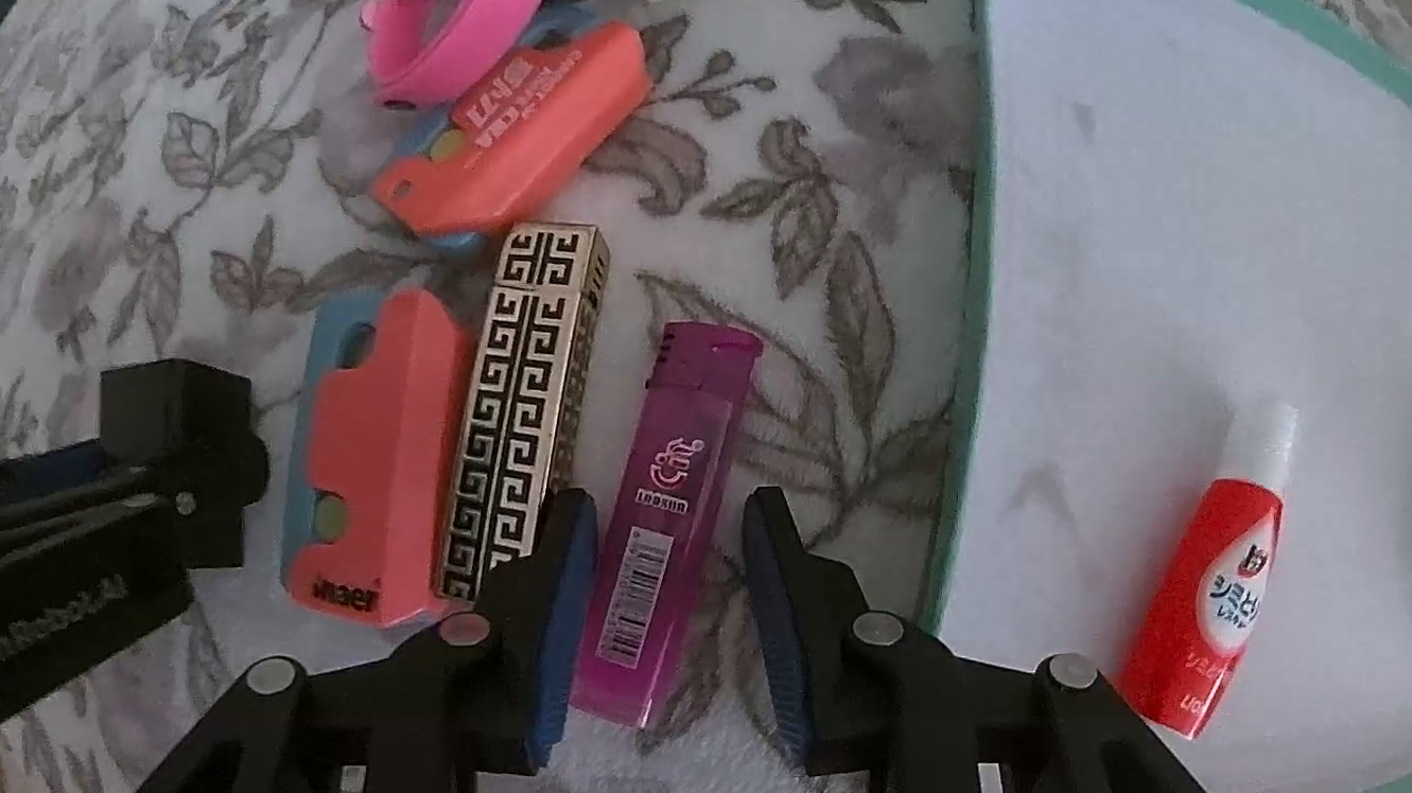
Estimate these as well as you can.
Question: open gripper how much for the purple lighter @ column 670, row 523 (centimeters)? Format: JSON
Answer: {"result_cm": 1.9}

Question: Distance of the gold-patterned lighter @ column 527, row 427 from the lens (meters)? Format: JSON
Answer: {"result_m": 0.123}

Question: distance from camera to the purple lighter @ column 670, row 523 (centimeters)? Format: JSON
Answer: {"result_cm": 11.8}

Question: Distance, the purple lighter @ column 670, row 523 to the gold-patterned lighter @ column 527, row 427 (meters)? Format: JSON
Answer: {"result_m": 0.033}

